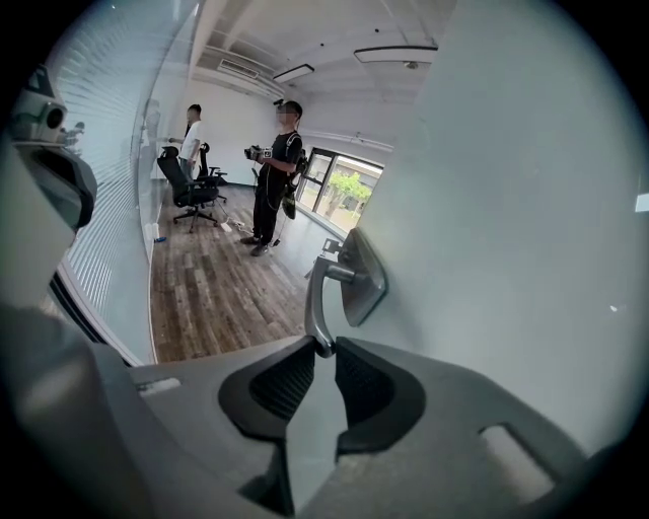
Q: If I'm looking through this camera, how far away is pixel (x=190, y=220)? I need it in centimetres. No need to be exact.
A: It's 155cm away.
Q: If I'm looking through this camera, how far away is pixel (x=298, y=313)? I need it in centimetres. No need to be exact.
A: It's 132cm away.
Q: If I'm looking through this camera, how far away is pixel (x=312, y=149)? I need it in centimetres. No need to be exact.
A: It's 348cm away.
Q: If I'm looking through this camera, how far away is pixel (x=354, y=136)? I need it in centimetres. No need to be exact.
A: It's 248cm away.
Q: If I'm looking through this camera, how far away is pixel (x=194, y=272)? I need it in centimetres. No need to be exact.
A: It's 111cm away.
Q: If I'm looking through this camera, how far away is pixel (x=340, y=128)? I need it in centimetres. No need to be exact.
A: It's 262cm away.
